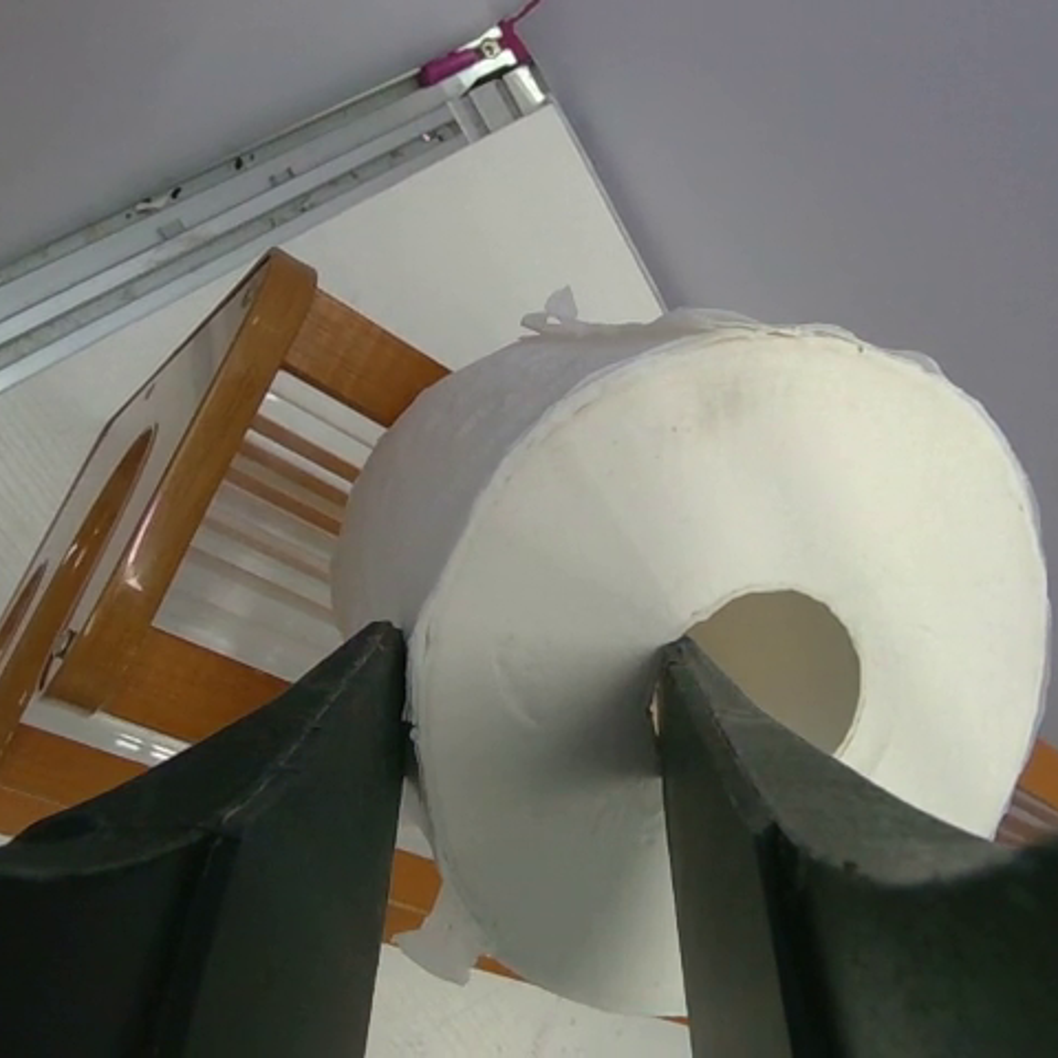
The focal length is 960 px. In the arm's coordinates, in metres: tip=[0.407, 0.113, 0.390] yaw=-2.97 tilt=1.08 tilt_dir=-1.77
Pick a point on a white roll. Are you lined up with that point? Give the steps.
White roll: at (657, 474)
Where the gripper would land if lowered vertically: (532, 649)
Error right in the picture ≈ 0.007 m
Error up in the picture ≈ 0.026 m
Picture right, in the arm's axes = (cos(yaw), sin(yaw)) = (cos(-2.97), sin(-2.97)) = (-0.985, -0.171)
Picture up, in the arm's axes = (-sin(yaw), cos(yaw)) = (0.171, -0.985)
Move = error right × picture right + error up × picture up = 0.007 × (-0.985, -0.171) + 0.026 × (0.171, -0.985) = (-0.002, -0.027) m
Target = tip + move = (0.407, 0.113) + (-0.002, -0.027) = (0.405, 0.086) m
Distance to move = √((-0.002)² + (-0.027)²) = 0.027 m
Lined up (within 0.02 m)? 0.027 ≥ 0.02, so no
